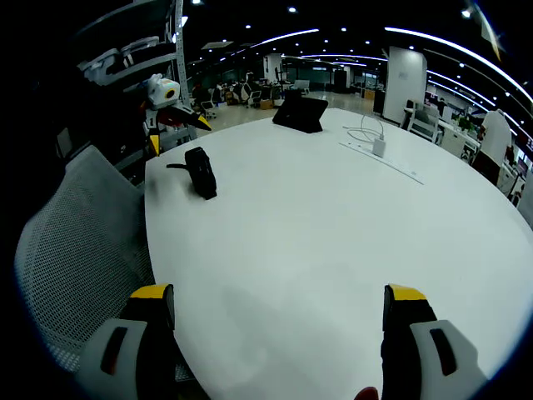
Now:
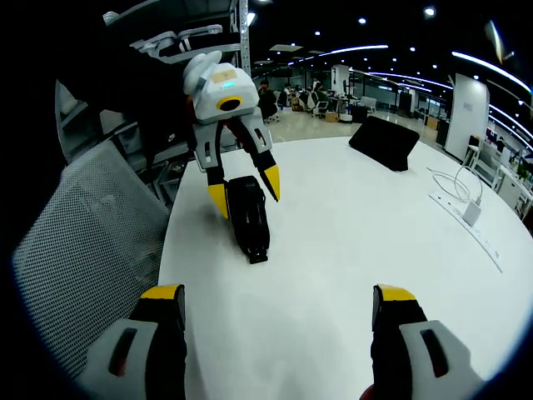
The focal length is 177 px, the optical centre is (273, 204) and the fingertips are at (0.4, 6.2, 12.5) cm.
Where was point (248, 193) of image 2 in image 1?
[200, 159]
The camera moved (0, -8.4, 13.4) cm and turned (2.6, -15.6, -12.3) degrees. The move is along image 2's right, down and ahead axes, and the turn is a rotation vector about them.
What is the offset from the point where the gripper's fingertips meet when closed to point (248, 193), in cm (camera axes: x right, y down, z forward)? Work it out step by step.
Match in image 1: (200, 159)
Lens distortion: too large to triangulate
Depth by eye ≈ 20.7 cm
Right of the camera = (x − centre x) × depth / focal length = (248 − 273) × 20.7 / 177 = -2.9 cm
Down from the camera = (y − centre y) × depth / focal length = (193 − 204) × 20.7 / 177 = -1.3 cm
Offset = (right, down, depth) − fingertips = (-2.9, -1.3, 20.7) − (0.4, 6.2, 12.5) = (-3.3, -7.5, 8.2) cm
Would the fingertips close on that exact spot? no
